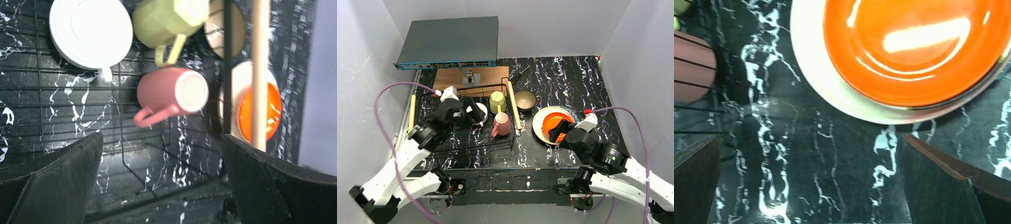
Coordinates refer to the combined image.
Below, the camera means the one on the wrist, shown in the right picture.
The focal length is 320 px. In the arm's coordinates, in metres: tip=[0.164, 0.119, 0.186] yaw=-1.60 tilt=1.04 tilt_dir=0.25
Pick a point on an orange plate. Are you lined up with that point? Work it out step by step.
Orange plate: pixel (921, 12)
Spot straight below the gripper: (887, 138)
Offset right in the picture ≈ 0.041 m
Offset up in the picture ≈ 0.104 m
Picture right, in the arm's axes = (cos(yaw), sin(yaw)) = (cos(-1.60), sin(-1.60)) = (-0.029, -1.000)
Picture up, in the arm's axes = (-sin(yaw), cos(yaw)) = (1.000, -0.029)
Move = offset right * picture right + offset up * picture up = 0.041 * (-0.029, -1.000) + 0.104 * (1.000, -0.029) = (0.103, -0.044) m
Goal = tip + move = (0.164, 0.119) + (0.103, -0.044) = (0.267, 0.075) m
Distance to move = sqrt(0.103^2 + (-0.044)^2) = 0.112 m
Lined up (within 0.02 m)? 0.112 >= 0.02, so no
